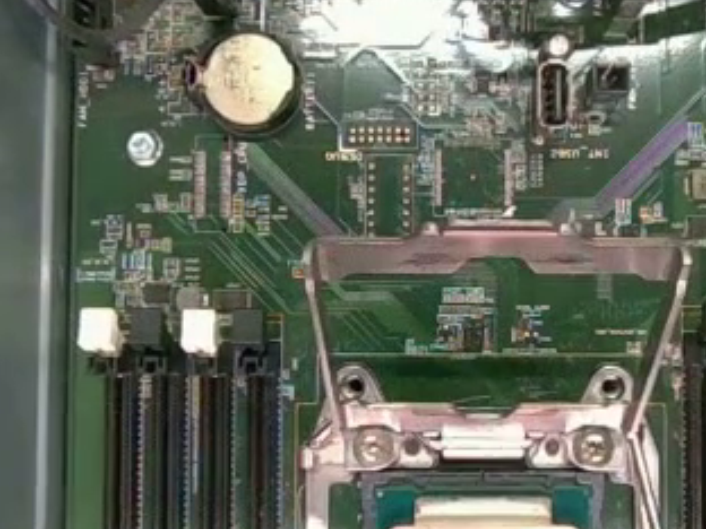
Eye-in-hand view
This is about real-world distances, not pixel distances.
The point at (345, 514) and the point at (112, 46) are 11.6 cm apart.
The camera sees the point at (589, 405) at a depth of 18.9 cm.
In camera coordinates, the point at (265, 389) has a depth of 19.7 cm.
The point at (345, 514) lies at roughly 19.3 cm from the camera.
The distance from the camera to the point at (311, 204) comes out to 20.0 cm.
